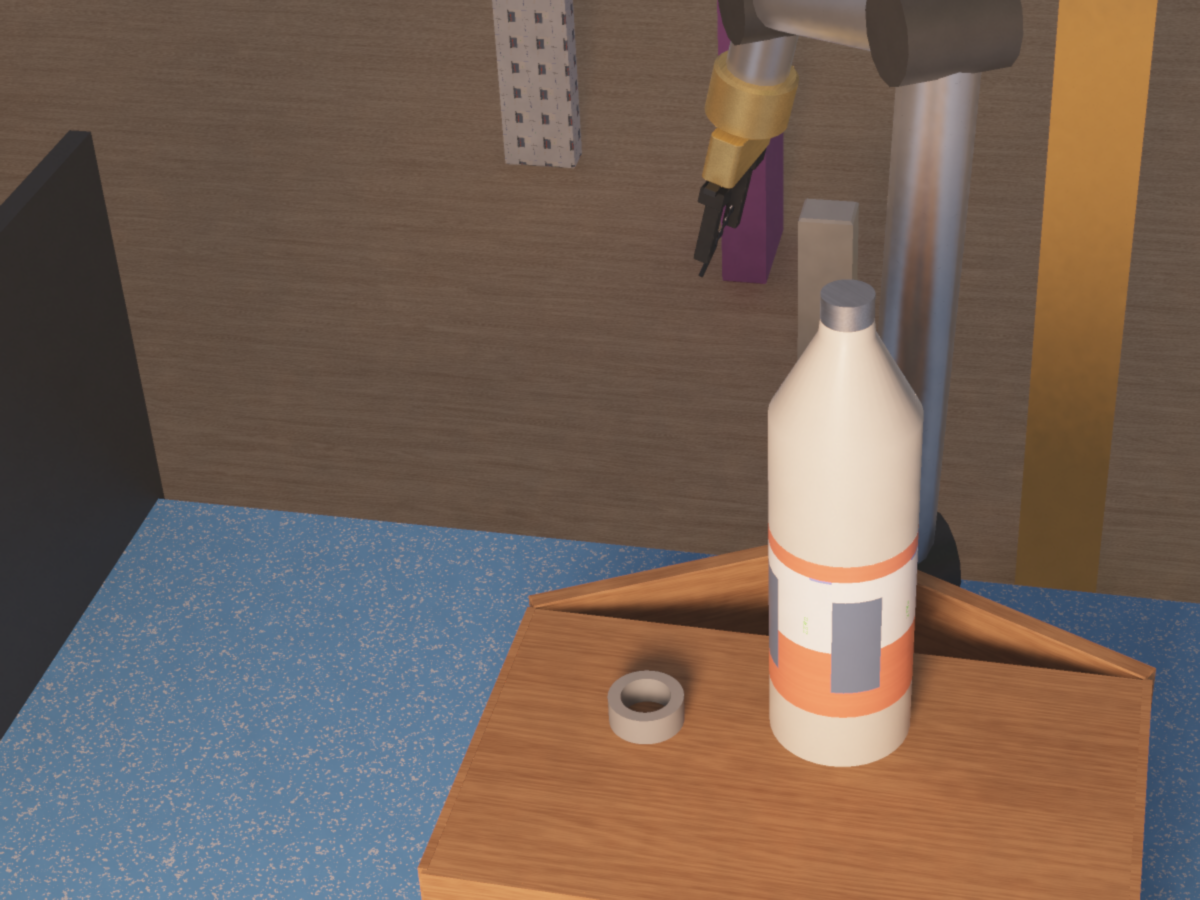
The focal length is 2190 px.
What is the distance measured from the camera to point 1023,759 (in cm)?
134.1

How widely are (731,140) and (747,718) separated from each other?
0.637 m

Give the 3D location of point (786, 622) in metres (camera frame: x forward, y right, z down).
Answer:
(1.300, 0.111, 0.102)

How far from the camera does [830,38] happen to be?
62.11 inches

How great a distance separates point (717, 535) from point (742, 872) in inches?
88.87

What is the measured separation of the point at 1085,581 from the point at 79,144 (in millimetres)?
1546

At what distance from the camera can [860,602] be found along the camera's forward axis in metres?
1.270

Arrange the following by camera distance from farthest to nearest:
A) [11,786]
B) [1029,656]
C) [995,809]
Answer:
1. [11,786]
2. [1029,656]
3. [995,809]

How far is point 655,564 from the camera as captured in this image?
1963 millimetres

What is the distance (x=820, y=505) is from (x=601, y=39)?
13.107ft

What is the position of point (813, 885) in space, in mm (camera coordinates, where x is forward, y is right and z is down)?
(1264, 123, 251)

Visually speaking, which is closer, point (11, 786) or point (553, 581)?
point (11, 786)

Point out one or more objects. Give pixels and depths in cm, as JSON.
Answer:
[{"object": "bottle", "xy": [843, 540], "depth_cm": 124.4}]

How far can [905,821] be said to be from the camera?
1.302 m

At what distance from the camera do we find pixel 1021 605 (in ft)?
6.205

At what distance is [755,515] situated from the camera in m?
3.566

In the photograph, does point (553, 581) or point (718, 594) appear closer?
point (718, 594)

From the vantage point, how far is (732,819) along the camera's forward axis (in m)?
1.311
